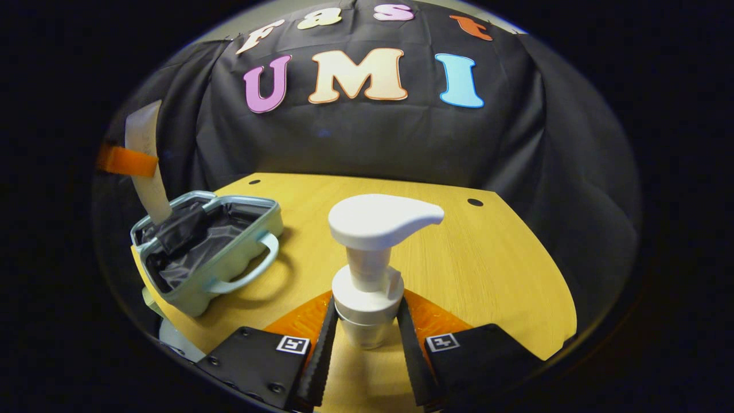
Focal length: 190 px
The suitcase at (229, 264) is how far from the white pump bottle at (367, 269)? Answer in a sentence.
The real-world distance between the white pump bottle at (367, 269) and the suitcase at (229, 264) is approximately 26.2 cm.
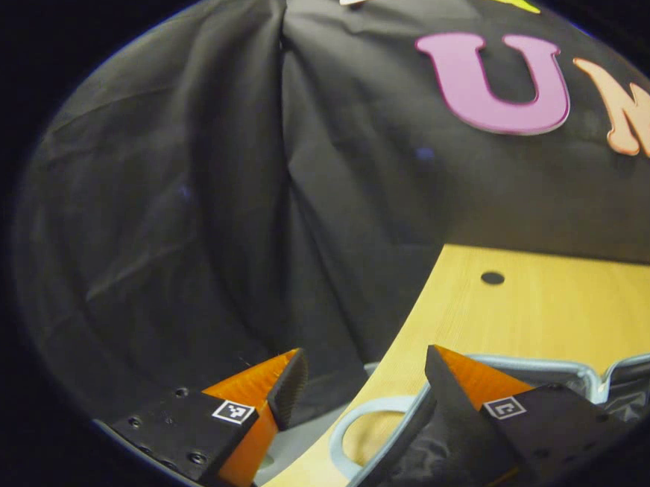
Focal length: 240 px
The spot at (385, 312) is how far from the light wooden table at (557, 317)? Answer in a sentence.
The real-world distance between the light wooden table at (557, 317) and the spot at (385, 312) is approximately 68.9 cm.
